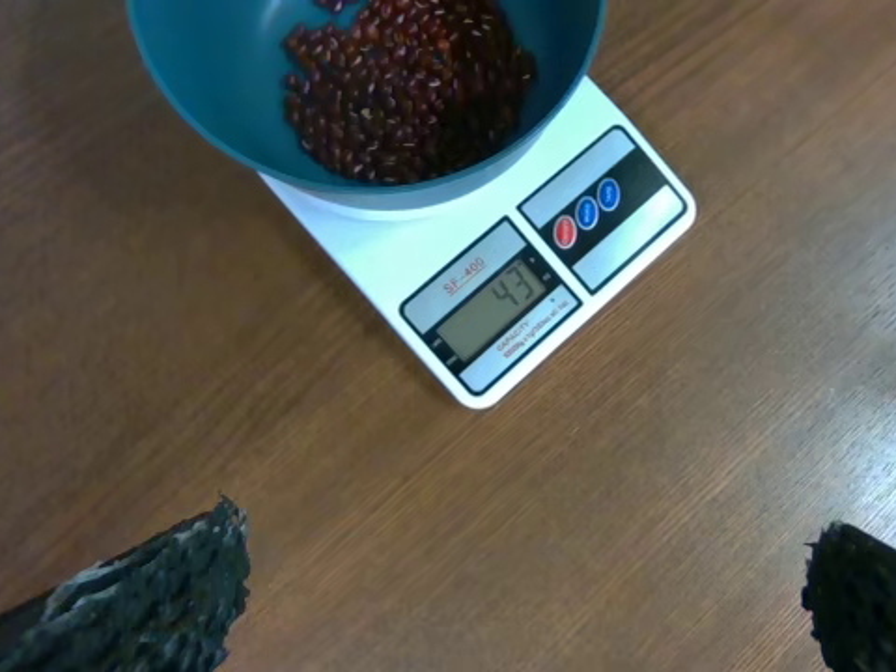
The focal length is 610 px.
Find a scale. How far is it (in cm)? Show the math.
Pixel: (490, 273)
Endpoints: (369, 298), (601, 93)
Apparent span = √((601 - 369)² + (298 - 93)²) = 310 px
Real span ≈ 15.2 cm
Depth = focal length · real span / apparent span = 610 · 15.2 / 310 = 29.9 cm
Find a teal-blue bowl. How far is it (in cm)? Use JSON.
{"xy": [208, 40], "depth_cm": 24.0}
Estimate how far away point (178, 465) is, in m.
0.283
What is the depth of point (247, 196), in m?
0.305
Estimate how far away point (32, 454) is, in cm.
27.9
